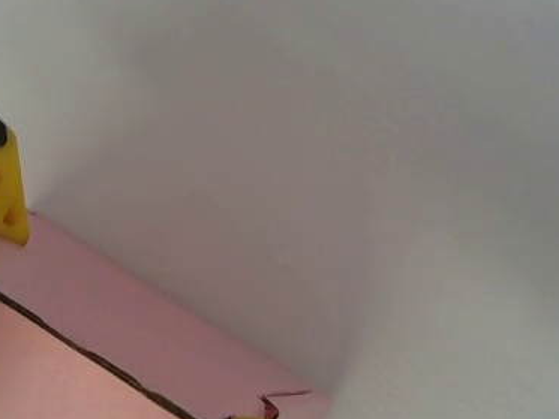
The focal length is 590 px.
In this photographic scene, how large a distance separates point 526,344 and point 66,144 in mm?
200

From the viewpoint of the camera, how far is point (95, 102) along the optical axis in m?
0.255

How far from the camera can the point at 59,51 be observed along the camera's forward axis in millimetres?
262

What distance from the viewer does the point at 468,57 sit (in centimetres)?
23.1

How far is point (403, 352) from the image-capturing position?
21.6cm

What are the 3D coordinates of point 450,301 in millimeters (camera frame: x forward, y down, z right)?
(216, 33, 61)

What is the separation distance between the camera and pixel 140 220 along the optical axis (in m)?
0.241

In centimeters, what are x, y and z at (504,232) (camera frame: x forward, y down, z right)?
(21.7, 0.9, 8.0)

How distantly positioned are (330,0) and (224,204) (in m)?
0.094

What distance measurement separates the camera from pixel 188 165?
0.242 m

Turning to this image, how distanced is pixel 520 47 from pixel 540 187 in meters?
0.054

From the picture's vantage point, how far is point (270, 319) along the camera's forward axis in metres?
0.226

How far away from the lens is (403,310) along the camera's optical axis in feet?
0.716

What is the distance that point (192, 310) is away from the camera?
0.758 ft

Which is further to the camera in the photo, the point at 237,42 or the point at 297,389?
the point at 237,42

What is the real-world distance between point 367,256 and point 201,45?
0.371ft

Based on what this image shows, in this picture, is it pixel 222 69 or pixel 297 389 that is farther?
pixel 222 69

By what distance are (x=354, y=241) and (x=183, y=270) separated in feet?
0.225

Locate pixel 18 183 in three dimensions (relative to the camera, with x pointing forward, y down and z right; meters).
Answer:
(0.135, -0.006, -0.062)

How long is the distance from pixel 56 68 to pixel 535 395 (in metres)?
0.236
